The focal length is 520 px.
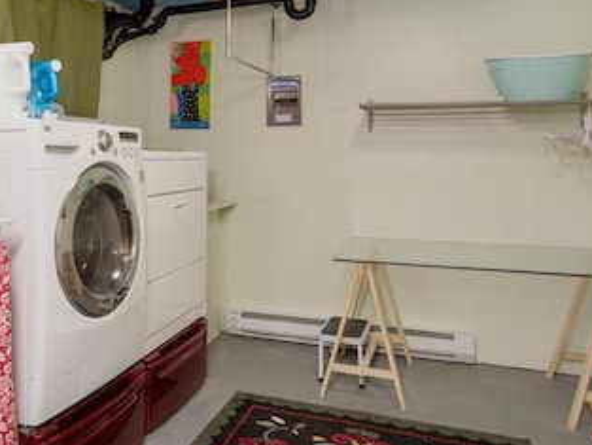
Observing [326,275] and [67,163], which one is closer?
[67,163]

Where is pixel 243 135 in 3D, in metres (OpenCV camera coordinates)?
(-0.38, -0.59, 3.44)

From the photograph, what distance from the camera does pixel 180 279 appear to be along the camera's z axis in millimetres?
2531

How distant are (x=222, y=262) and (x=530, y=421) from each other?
1.90 m

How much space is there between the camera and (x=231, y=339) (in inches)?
136

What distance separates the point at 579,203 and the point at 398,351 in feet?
4.33

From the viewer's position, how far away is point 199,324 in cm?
273

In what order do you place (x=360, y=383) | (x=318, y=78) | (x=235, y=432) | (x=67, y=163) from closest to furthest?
(x=67, y=163), (x=235, y=432), (x=360, y=383), (x=318, y=78)

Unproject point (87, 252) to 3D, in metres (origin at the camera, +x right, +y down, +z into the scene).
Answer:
(-0.78, 0.11, 1.84)

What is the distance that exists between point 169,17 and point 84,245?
2.15 m

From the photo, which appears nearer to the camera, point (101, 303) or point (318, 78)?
point (101, 303)

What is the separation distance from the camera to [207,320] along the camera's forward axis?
9.88ft

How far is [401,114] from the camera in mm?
3237

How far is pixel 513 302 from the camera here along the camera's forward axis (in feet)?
10.6

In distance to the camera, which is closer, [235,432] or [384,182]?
[235,432]

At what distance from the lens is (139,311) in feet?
6.84

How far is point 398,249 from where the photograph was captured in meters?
3.10

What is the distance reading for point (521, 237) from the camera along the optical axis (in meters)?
3.20

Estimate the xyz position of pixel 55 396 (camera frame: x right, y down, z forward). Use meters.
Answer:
(-0.78, 0.56, 1.62)

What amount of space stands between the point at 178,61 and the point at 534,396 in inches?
113

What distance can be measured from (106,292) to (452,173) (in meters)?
2.16

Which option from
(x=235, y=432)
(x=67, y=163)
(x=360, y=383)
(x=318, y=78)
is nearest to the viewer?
(x=67, y=163)

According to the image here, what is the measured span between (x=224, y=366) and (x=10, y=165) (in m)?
1.89
